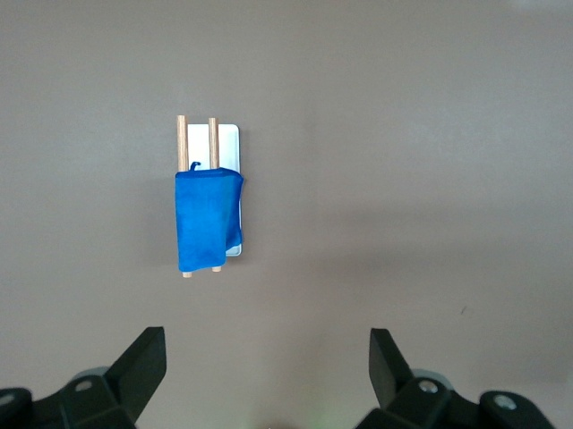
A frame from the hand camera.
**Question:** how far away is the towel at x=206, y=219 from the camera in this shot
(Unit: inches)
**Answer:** 20.8 in

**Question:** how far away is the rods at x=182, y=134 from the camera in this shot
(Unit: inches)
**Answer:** 19.5 in

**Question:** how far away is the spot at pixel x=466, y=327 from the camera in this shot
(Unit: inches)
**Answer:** 27.9 in

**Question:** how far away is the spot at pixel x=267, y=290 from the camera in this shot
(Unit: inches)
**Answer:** 26.5 in

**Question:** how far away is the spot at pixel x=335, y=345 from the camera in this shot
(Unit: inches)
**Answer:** 27.4 in

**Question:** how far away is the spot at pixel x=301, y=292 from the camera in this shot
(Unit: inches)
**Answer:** 26.7 in

